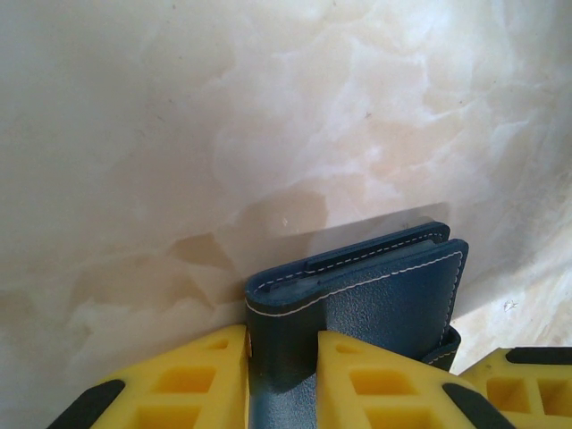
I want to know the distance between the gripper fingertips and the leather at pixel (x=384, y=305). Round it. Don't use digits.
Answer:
Three centimetres.
